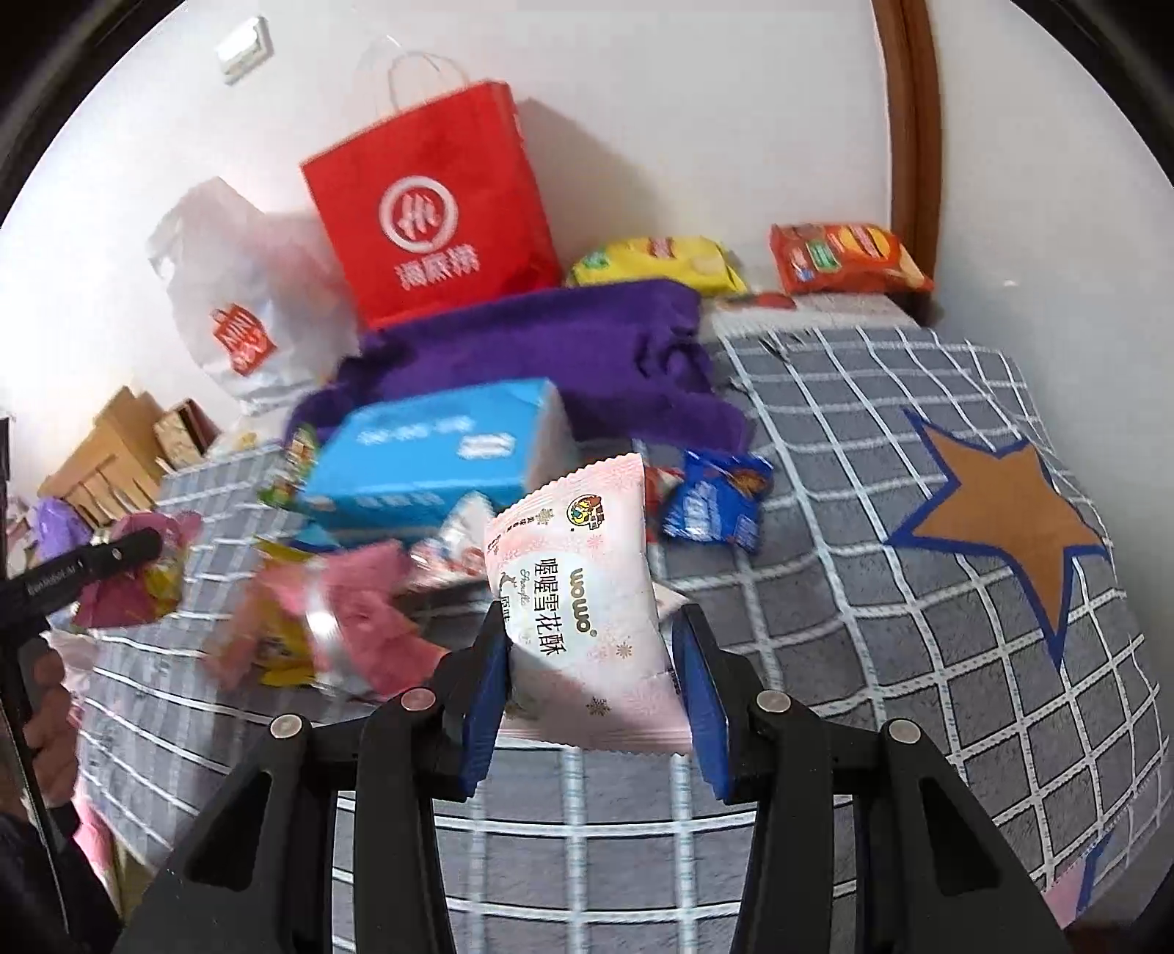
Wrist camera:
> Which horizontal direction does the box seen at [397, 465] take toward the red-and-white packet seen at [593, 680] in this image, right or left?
right
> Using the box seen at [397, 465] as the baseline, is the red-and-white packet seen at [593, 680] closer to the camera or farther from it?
closer
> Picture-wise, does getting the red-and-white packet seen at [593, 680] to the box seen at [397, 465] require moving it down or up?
up
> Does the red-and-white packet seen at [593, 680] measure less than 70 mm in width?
Yep
